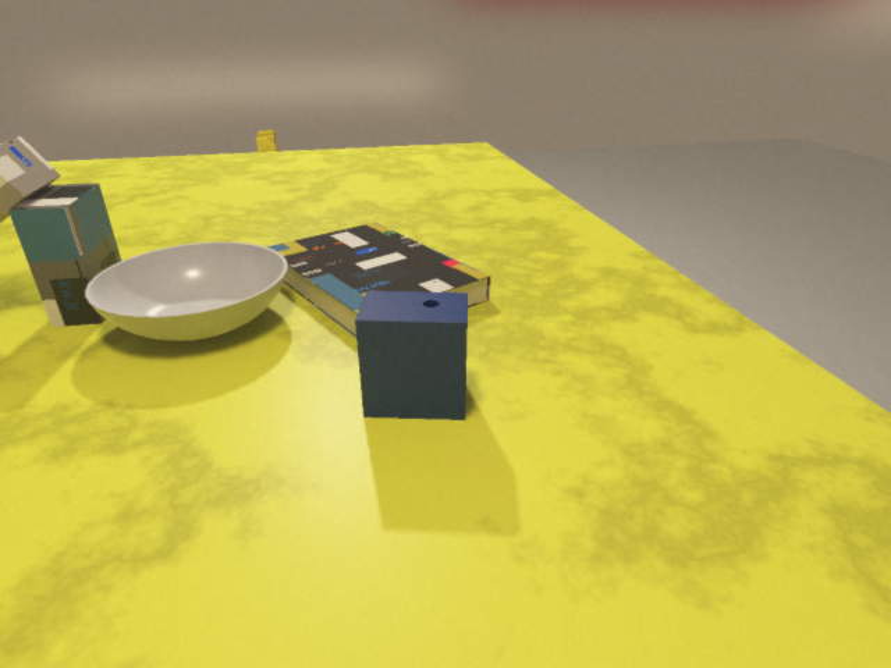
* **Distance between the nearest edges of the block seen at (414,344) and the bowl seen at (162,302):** 0.110 meters
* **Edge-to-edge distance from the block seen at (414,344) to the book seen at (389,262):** 0.055 meters
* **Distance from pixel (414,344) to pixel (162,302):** 0.291 meters
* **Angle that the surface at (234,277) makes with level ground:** 42°
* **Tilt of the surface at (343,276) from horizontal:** 0°
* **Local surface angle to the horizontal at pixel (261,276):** 48°
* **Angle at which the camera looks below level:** 29°
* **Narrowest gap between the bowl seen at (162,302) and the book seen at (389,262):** 0.017 meters
